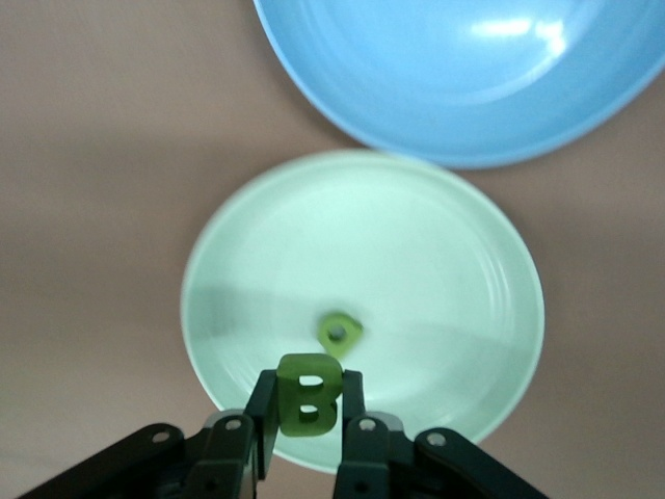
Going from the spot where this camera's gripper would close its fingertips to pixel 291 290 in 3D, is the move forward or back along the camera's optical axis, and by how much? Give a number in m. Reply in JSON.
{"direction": "forward", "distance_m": 0.075}

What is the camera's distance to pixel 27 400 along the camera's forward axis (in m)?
0.289

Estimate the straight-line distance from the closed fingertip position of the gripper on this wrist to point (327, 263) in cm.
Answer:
8.9

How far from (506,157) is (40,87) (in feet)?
0.815

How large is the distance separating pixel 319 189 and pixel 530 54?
120 mm

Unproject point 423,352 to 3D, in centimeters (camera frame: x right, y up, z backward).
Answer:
(5.4, -6.1, -24.6)

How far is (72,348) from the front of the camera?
10.70 inches

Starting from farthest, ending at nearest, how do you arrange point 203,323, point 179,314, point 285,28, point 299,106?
1. point 179,314
2. point 203,323
3. point 299,106
4. point 285,28

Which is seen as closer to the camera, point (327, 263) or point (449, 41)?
point (449, 41)

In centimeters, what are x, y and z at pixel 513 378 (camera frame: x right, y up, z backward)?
(10.1, -7.1, -22.6)

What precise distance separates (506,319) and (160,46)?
23.8 cm

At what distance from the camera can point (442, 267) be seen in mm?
228

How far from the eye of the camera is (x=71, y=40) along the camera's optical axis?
0.209 metres

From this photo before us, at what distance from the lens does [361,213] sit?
0.221m

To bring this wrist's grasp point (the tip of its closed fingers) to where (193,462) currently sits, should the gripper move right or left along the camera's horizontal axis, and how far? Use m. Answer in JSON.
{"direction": "left", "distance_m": 0.028}

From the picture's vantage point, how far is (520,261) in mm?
206

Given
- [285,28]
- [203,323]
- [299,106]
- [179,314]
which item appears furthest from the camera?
[179,314]

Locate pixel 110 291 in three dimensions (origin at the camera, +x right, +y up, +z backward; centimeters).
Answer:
(-14.4, -2.4, -25.5)

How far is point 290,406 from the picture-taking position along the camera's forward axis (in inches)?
5.85

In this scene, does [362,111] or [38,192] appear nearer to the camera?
[362,111]

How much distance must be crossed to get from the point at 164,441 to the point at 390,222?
15.3cm

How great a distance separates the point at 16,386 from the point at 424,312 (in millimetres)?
291

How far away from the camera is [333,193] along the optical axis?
8.46 inches

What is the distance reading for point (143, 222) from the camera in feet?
0.784

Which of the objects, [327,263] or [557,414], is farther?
[557,414]

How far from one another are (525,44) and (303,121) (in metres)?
0.113

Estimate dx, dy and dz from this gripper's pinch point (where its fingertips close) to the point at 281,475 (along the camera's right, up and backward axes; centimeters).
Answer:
(-3.0, -9.9, -12.8)
